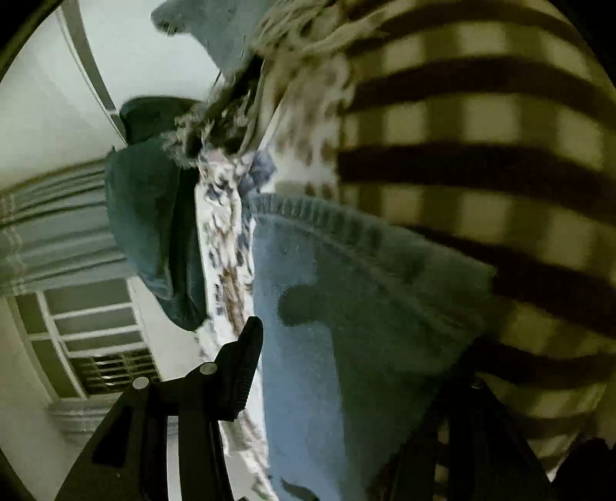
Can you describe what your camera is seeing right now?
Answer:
I see a blue-grey piece of denim-like fabric in front of my dark gripper, lying among patterned cloths, including a dark-and-tan checked one. Beyond it are a dark green cushion-like object, a frayed greyish fabric and another blue-grey piece of cloth. In the background there are pale walls and a window with curtains.
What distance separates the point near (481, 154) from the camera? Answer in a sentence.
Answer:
Its depth is about 61 mm.
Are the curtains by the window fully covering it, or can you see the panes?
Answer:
The curtains aren't fully covering the window, so I can see its panes.
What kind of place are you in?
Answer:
I'm indoors, in a room with pale walls and a curtained window.
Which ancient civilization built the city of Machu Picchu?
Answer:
Machu Picchu was built by the Inca civilization in the 15th century.
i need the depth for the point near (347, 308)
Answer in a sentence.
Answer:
The point near (347, 308) sits about 121 mm away.
